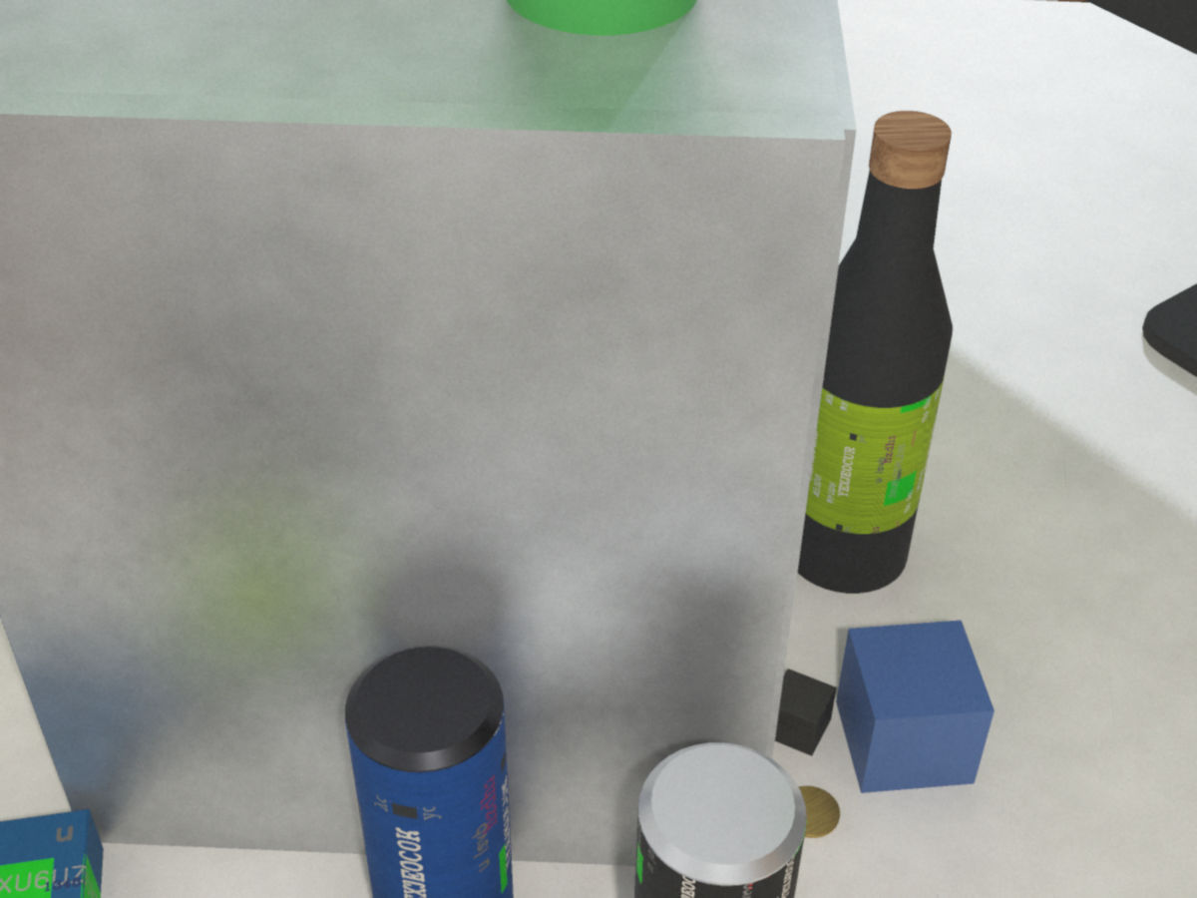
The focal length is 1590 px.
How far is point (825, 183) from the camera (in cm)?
41.9
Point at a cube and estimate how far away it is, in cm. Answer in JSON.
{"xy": [913, 705], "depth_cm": 63.6}
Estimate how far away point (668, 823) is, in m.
0.492
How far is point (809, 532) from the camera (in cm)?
73.4
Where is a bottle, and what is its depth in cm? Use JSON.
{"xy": [881, 367], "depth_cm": 65.6}
